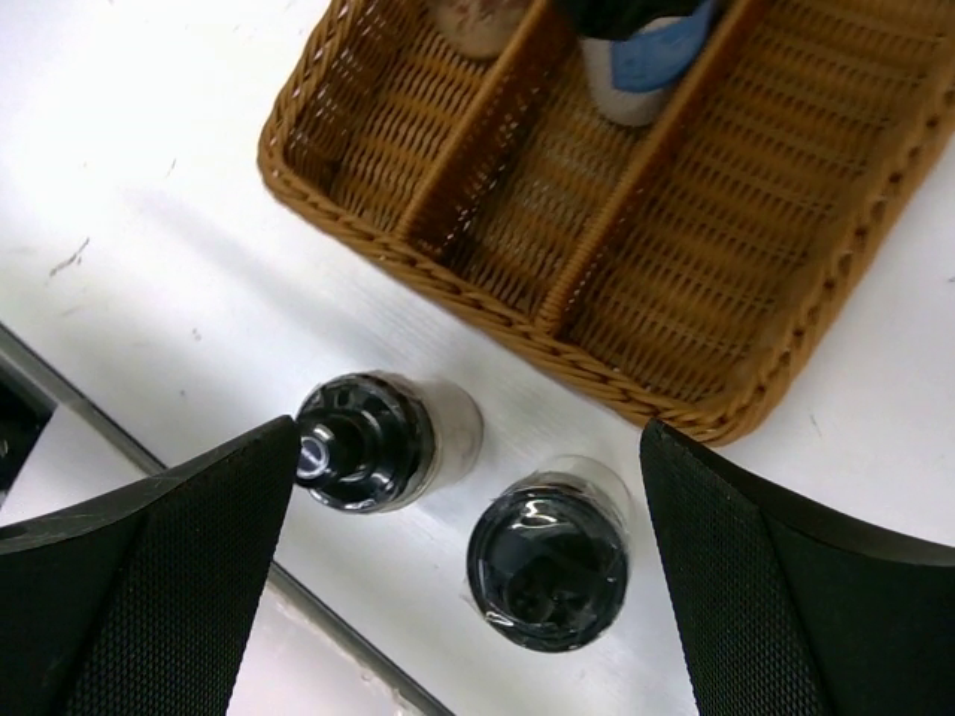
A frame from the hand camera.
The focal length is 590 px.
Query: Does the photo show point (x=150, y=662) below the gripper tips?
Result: yes
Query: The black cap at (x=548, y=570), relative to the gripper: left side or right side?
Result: right
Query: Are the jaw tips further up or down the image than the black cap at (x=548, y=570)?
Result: up
